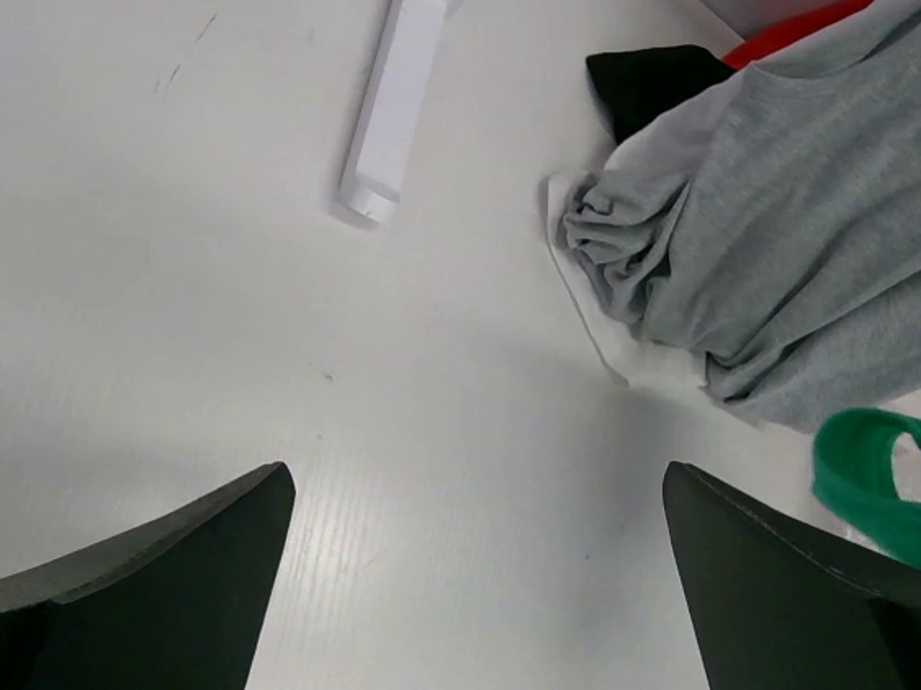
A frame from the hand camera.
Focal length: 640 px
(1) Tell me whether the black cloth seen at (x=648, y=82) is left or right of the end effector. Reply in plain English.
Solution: In the photo, the black cloth seen at (x=648, y=82) is found to the right of the gripper.
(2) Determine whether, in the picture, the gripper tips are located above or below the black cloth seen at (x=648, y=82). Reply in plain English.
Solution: The gripper tips appear below the black cloth seen at (x=648, y=82) in the picture.
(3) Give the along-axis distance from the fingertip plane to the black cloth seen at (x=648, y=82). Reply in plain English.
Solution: Depth-wise, along the approach, the black cloth seen at (x=648, y=82) lies in front of the fingers by 411 mm.
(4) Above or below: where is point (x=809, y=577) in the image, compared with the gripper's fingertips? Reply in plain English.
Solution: In the image, point (x=809, y=577) is below the gripper's fingertips.
